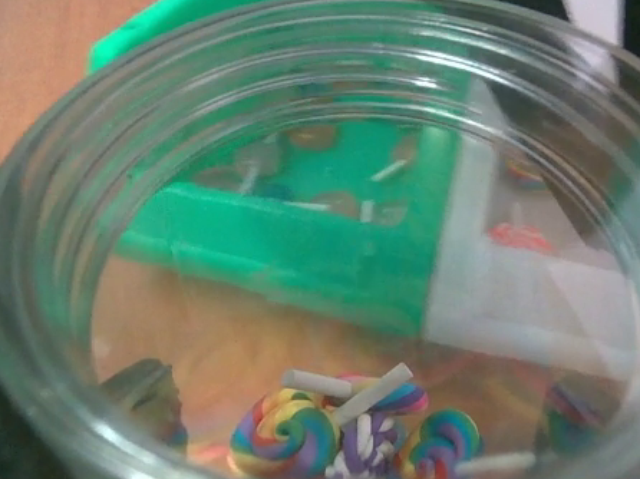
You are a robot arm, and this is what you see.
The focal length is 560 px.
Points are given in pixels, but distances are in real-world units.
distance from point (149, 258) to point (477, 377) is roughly 11 cm
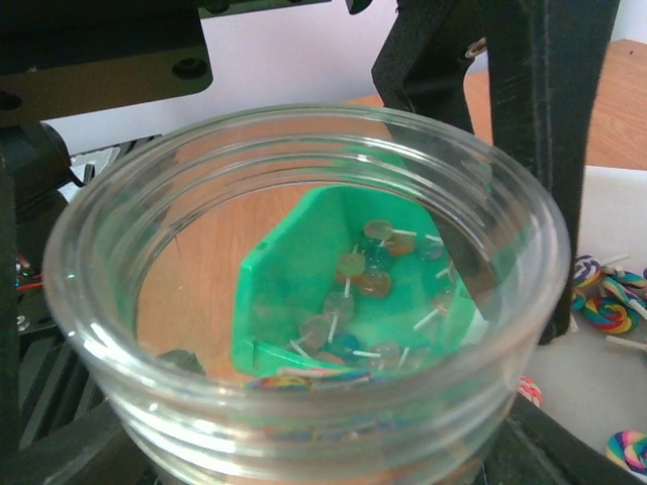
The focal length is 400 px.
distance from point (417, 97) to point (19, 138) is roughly 34 cm
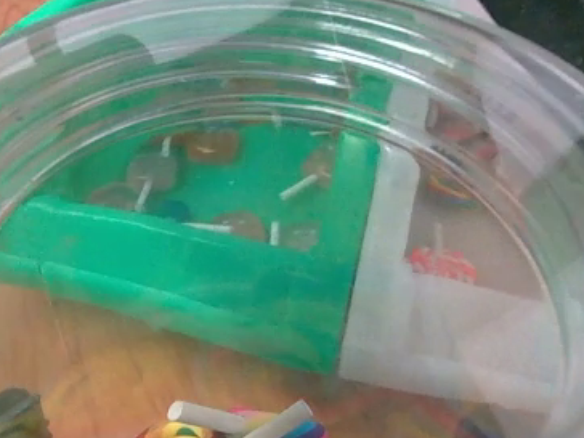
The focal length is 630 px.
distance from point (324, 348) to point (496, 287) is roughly 5 cm
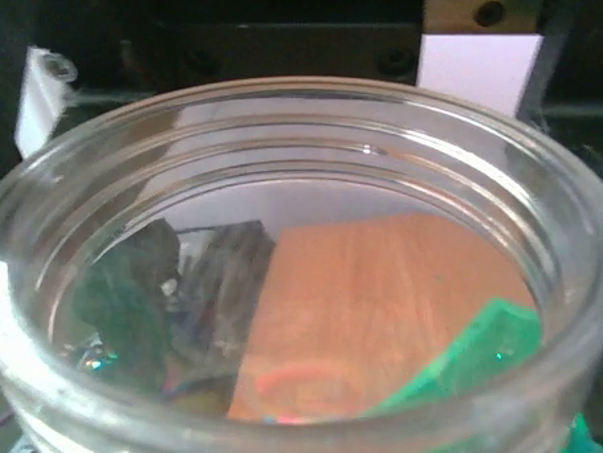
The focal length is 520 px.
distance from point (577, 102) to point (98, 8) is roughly 8 cm
